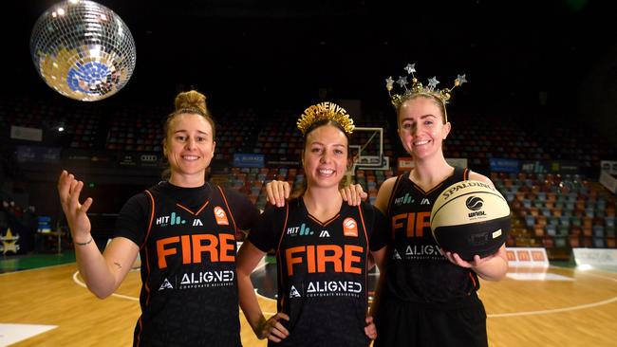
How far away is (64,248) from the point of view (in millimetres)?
11102

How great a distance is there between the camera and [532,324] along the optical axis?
4324 millimetres

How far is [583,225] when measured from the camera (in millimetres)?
10547

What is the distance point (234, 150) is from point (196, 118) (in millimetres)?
13119

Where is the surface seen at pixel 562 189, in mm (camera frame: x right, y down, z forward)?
(6887, 425, 11883)

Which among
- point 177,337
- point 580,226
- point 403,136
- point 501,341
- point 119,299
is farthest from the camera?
point 580,226

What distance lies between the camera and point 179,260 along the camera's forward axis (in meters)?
1.66

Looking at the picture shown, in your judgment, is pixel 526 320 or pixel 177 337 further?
pixel 526 320

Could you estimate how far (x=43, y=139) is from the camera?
13.0 meters

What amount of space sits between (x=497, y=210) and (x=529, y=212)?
1058 cm

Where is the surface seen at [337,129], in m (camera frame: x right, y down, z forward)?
(0.12, -0.19, 1.88)

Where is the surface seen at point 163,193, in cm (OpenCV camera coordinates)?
(-59, 8, 179)

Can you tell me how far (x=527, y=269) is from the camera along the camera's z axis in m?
8.32

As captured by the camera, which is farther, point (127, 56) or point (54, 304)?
point (54, 304)

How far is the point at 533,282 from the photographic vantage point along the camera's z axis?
22.6 feet

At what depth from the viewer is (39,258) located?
914cm

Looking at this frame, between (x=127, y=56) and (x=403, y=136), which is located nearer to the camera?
(x=127, y=56)

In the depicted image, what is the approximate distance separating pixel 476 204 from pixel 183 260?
110 cm

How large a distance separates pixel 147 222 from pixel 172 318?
14.9 inches

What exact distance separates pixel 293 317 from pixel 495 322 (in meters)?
3.43

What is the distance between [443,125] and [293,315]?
102cm

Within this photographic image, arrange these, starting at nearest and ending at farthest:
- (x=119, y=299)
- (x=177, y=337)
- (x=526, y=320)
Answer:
1. (x=177, y=337)
2. (x=526, y=320)
3. (x=119, y=299)

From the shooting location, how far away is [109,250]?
1584 millimetres
